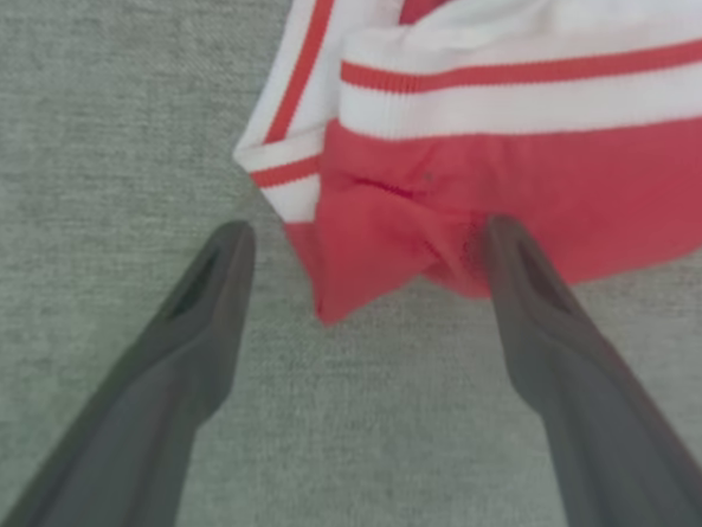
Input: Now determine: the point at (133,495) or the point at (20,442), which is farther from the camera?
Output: The point at (20,442)
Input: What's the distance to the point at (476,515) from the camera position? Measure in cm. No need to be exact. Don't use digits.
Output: Fourteen centimetres
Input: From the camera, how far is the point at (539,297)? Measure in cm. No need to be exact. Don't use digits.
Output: Nine centimetres
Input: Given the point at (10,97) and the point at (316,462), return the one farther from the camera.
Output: The point at (316,462)
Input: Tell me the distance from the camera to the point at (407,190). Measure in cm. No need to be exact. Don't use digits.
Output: Eleven centimetres
